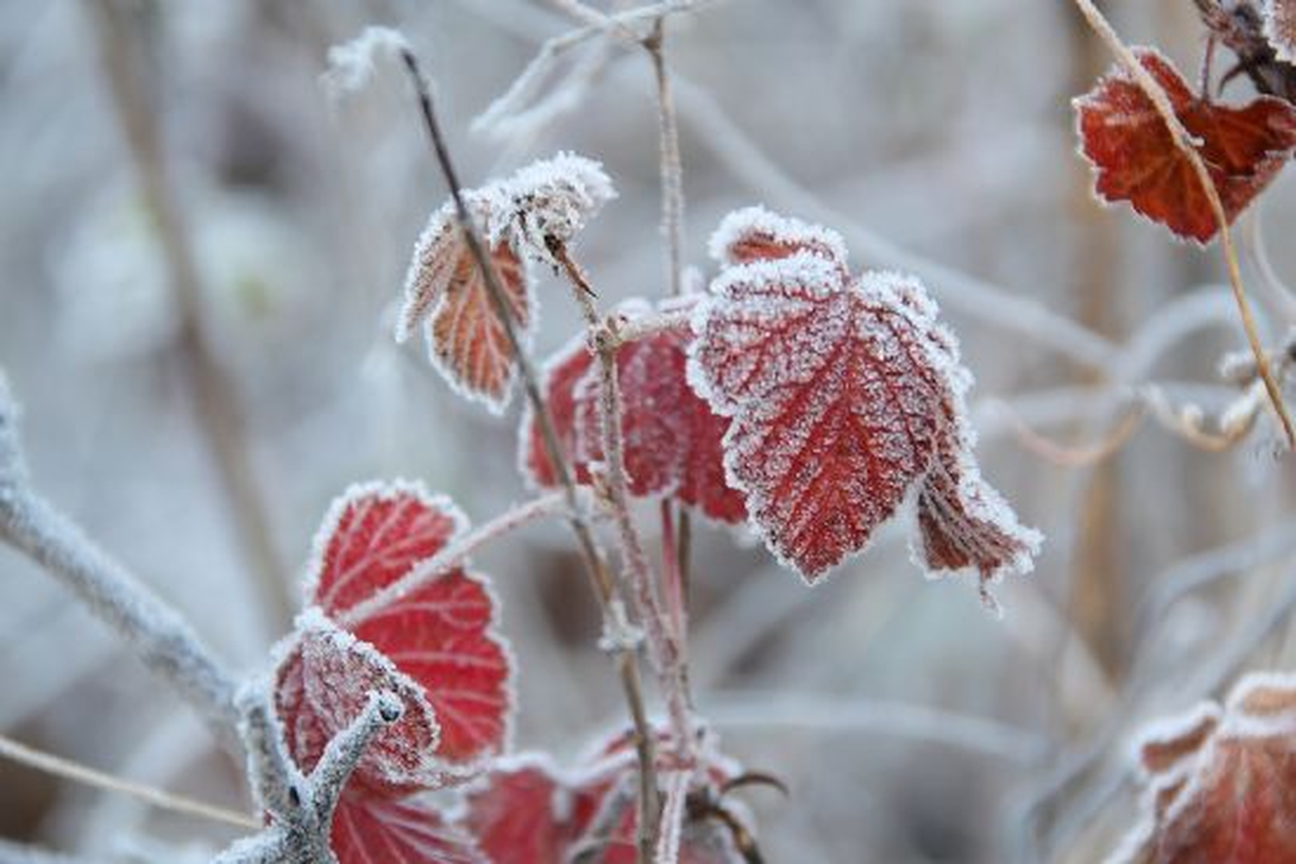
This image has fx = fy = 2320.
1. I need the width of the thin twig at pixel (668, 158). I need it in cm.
around 0.3 centimetres
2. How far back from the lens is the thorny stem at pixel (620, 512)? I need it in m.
around 0.343 metres
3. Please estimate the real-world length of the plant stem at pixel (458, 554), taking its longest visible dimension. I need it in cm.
around 3.9 centimetres
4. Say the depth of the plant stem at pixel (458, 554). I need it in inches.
around 14.0 inches
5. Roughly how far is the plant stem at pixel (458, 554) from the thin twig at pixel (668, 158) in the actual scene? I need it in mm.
around 70 millimetres
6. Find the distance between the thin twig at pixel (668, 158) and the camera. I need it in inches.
around 14.3 inches
